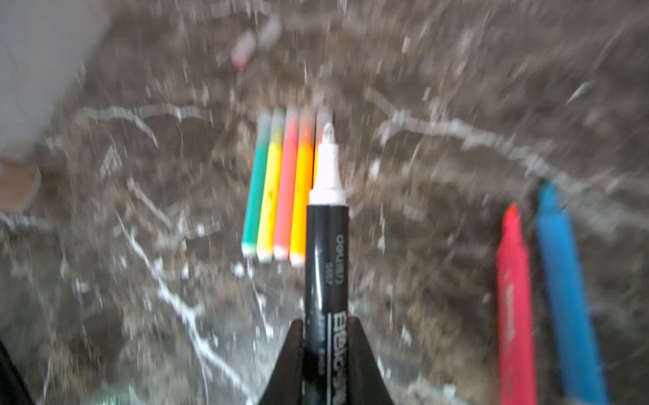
Input: Estimate, in the real 3D scene, the distance from the blue pen located at x=567, y=298 to the red pen located at x=515, y=310.
Output: 26 millimetres
Input: Estimate, in the real 3D scene, the distance from the point at x=95, y=159 to the point at x=67, y=338.
Options: 218 millimetres | 102 millimetres | 464 millimetres | 48 millimetres
Output: 218 millimetres
Input: Estimate, in the real 3D scene, the distance from the point at x=221, y=190 to the point at x=84, y=327.
Options: 112 millimetres | 208 millimetres | 383 millimetres
Output: 208 millimetres
